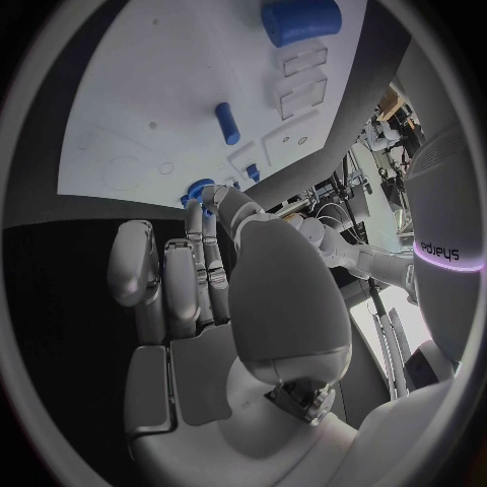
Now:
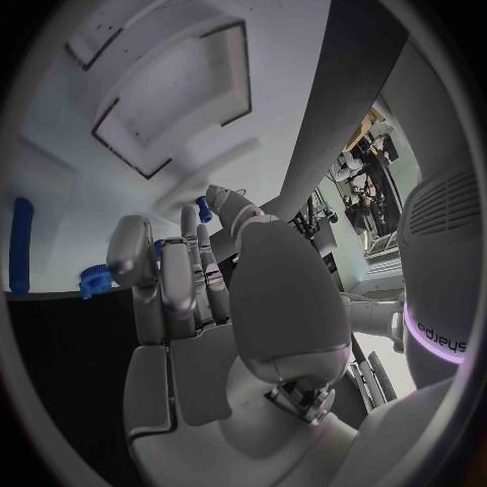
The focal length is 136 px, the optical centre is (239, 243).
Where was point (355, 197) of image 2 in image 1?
[392, 170]
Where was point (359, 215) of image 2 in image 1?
[395, 190]
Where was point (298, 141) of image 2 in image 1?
[337, 112]
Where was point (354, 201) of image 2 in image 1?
[390, 174]
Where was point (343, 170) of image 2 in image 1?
[380, 140]
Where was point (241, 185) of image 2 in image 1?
[306, 134]
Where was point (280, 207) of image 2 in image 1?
[322, 159]
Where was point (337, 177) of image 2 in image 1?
[374, 145]
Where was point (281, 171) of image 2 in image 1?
[326, 129]
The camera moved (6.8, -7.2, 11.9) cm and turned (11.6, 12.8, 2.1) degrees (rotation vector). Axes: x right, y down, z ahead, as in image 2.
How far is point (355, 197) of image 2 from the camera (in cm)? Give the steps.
Same point in image 1: (392, 170)
Lens distortion: too large to triangulate
Depth by eye ≈ 225.0 cm
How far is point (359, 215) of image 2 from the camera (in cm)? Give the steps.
Same point in image 1: (395, 190)
Lens distortion: too large to triangulate
Depth by eye ≈ 223.1 cm
